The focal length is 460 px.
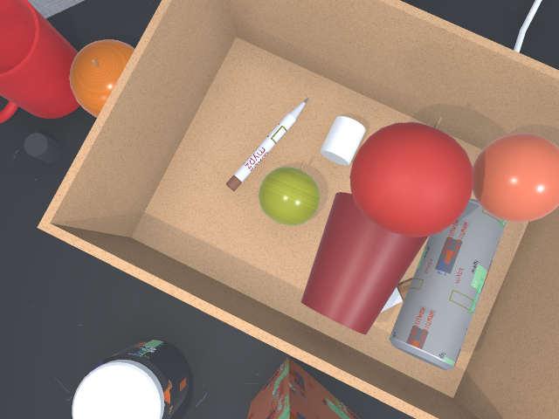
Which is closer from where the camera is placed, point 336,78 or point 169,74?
point 169,74

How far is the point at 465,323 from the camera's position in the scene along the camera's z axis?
0.353 metres

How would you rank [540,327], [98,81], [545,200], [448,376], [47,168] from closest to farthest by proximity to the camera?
[545,200], [540,327], [98,81], [448,376], [47,168]

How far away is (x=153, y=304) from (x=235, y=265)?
94mm

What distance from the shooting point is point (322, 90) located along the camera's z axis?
1.637 ft

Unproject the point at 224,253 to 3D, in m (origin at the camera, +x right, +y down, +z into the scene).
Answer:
(-0.057, 0.046, 0.479)

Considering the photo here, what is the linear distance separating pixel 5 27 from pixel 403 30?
0.386 m

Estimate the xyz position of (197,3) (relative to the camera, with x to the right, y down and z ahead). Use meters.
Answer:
(-0.067, -0.170, 0.379)

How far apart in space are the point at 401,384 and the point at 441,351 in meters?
0.052

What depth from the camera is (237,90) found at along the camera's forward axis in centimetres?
50.0

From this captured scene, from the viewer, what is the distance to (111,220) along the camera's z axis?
0.414 m

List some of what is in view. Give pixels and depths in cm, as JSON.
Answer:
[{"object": "can", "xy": [447, 288], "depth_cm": 35.3}, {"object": "marker", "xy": [265, 147], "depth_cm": 48.0}, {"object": "cylinder", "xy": [342, 140], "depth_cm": 45.8}, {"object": "cup", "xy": [356, 266], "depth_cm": 36.5}]

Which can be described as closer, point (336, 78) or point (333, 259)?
point (333, 259)

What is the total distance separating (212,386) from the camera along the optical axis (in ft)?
1.529

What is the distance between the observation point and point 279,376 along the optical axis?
0.423m

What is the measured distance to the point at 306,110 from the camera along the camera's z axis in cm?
49.6

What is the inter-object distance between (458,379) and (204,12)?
42.5 cm

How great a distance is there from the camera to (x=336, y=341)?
45.2 centimetres
